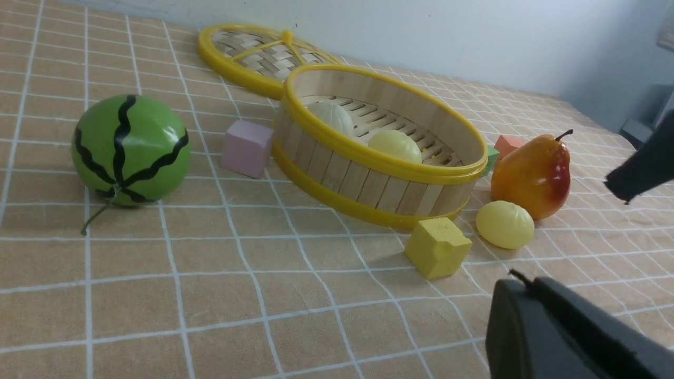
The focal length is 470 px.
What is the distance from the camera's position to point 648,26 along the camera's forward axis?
3.590ft

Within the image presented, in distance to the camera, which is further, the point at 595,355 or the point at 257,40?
the point at 257,40

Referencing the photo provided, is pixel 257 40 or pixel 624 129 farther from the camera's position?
pixel 624 129

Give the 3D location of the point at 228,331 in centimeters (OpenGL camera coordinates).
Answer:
(-6.5, -8.0, -28.0)

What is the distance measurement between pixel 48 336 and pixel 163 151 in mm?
126

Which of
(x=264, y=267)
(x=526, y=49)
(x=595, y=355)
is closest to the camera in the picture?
(x=595, y=355)

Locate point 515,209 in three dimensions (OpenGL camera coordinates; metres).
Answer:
(0.166, -0.013, -0.452)

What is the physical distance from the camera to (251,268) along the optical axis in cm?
32.8

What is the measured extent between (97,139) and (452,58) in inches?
30.18

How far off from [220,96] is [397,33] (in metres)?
0.427

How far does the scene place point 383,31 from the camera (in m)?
0.826

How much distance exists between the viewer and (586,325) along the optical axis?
0.094 meters

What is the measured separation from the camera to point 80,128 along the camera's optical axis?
0.302 metres

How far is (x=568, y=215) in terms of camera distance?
0.582 m

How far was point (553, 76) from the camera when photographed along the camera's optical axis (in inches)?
42.58

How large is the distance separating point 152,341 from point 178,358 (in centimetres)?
1.7

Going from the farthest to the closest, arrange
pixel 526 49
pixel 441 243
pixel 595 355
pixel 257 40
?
1. pixel 526 49
2. pixel 257 40
3. pixel 441 243
4. pixel 595 355

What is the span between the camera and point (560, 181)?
1.615 feet

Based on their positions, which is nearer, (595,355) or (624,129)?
(595,355)

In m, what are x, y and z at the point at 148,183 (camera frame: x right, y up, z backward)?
(-0.125, 0.007, -0.312)

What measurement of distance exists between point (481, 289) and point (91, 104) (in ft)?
1.234

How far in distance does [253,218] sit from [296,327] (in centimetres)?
10.7

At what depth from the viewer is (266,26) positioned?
0.734 metres
